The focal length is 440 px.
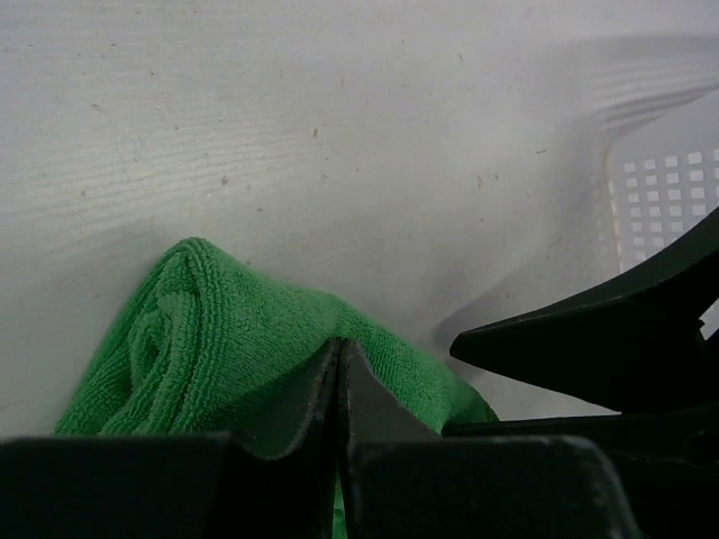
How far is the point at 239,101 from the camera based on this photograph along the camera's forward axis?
16.1cm

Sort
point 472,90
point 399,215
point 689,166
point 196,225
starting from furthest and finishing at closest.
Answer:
point 689,166 > point 472,90 > point 399,215 > point 196,225

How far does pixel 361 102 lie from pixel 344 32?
0.098ft

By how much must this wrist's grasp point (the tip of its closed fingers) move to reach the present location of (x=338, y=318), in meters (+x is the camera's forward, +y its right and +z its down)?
(0.001, -0.001, -0.009)

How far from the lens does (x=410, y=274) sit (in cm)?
21.0

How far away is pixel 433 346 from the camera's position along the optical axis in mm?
220

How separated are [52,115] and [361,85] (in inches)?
4.59

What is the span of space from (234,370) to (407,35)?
17.5 cm

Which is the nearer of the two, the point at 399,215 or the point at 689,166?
the point at 399,215

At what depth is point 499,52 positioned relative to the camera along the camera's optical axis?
24.6 centimetres

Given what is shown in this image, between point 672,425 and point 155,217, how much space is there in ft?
0.548

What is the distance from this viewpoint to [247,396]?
117 millimetres

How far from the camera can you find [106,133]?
0.137 m

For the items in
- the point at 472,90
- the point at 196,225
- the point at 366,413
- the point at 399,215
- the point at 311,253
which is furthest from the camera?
the point at 472,90

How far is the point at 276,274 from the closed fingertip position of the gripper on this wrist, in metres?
0.043

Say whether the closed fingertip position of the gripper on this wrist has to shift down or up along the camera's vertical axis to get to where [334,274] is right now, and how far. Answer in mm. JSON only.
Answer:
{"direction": "up", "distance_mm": 24}

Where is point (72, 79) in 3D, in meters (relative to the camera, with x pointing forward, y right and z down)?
(0.131, -0.089, -0.059)

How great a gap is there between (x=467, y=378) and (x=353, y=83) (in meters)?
0.159

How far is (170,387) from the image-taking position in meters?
0.110

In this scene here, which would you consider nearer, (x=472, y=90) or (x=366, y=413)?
(x=366, y=413)

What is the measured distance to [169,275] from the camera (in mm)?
126

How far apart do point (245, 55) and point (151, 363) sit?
11.5 centimetres

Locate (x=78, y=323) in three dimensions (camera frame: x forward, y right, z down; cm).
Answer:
(13.3, -8.9, 1.6)

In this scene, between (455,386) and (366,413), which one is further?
(455,386)

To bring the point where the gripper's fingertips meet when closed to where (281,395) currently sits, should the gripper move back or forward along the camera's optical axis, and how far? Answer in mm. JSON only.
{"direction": "back", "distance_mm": 53}

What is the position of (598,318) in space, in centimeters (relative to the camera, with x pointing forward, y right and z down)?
(16.8, 8.9, 1.7)

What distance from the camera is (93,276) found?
0.135 m
